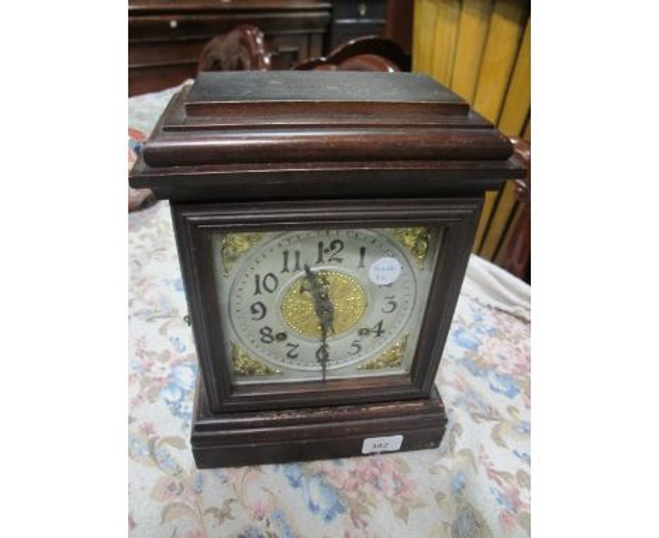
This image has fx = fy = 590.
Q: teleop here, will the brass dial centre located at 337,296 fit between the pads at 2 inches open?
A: no
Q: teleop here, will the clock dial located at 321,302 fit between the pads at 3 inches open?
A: no
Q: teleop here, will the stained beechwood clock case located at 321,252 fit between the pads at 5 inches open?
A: no
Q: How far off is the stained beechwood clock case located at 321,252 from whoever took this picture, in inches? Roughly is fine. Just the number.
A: 17
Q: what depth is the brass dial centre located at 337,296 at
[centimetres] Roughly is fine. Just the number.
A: 46
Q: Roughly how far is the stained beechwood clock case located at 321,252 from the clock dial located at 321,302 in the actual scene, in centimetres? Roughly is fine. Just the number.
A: 4
